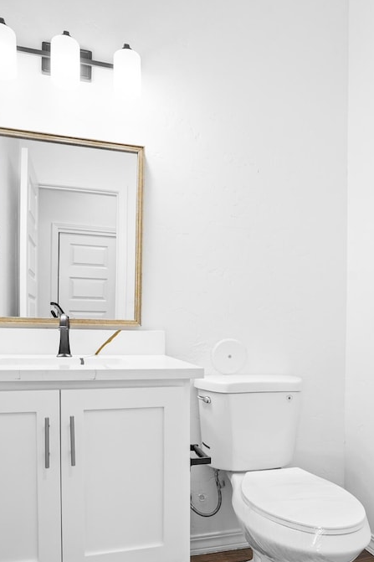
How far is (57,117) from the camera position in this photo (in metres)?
1.88

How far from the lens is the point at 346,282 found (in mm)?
2187

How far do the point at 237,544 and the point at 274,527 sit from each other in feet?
2.55

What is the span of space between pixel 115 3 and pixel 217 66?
18.0 inches

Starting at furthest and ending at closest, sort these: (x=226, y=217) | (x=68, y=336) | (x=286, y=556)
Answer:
(x=226, y=217), (x=68, y=336), (x=286, y=556)

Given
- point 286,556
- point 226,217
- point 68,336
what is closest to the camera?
point 286,556

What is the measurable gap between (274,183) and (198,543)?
155cm

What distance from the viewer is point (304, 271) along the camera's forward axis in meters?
2.13

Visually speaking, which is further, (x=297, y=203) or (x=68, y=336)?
(x=297, y=203)

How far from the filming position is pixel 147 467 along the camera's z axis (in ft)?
4.50

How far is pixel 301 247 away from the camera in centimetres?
214

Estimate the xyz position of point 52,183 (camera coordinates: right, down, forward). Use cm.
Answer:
(-50, -36, 186)

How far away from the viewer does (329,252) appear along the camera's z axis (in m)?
2.18

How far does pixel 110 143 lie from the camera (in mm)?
1908

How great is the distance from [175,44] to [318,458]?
6.09 feet

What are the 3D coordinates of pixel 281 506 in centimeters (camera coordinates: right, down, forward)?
(28, 66, 136)

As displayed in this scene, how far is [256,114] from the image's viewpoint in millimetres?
2117

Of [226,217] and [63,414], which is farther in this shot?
[226,217]

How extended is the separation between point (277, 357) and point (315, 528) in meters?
0.90

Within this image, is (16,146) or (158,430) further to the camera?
(16,146)

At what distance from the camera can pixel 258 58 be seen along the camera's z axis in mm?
2135

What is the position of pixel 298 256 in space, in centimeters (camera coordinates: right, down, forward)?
(50, -11, 213)

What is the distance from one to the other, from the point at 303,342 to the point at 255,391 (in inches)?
17.7
